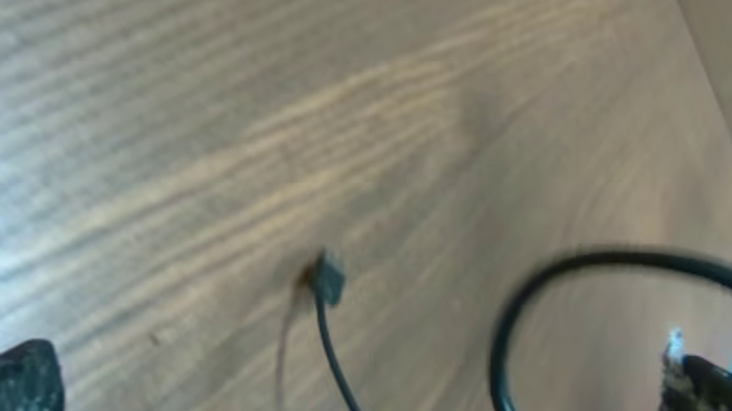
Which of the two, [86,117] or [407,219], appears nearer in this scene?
[86,117]

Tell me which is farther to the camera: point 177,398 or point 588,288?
point 588,288

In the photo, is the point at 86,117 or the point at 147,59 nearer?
the point at 86,117

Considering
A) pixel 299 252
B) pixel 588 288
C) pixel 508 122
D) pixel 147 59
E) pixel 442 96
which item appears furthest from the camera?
pixel 588 288

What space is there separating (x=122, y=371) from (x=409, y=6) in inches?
10.41

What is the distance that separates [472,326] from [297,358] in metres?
0.13

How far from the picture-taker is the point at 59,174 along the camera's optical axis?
8.66 inches

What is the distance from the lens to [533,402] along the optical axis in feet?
1.28

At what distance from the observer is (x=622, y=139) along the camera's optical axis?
22.03 inches

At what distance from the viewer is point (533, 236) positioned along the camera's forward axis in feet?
1.39

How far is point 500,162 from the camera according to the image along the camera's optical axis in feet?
1.36

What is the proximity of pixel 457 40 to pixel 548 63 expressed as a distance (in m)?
0.12

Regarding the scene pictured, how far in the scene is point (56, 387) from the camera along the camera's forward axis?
0.319ft

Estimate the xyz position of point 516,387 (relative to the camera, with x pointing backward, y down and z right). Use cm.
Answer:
(-38.1, 10.9, 9.1)

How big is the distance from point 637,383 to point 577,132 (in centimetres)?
20.3

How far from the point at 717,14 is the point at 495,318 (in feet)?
2.02

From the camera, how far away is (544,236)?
436mm

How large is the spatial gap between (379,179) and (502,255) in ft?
0.37

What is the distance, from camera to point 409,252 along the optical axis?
0.34 metres

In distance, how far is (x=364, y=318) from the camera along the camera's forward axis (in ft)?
1.01

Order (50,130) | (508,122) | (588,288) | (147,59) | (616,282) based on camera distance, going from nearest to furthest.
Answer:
(50,130) → (147,59) → (508,122) → (588,288) → (616,282)

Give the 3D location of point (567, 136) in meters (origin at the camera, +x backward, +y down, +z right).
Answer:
(-0.488, -0.056, 0.161)

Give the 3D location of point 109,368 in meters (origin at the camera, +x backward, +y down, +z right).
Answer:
(-0.221, 0.057, -0.090)
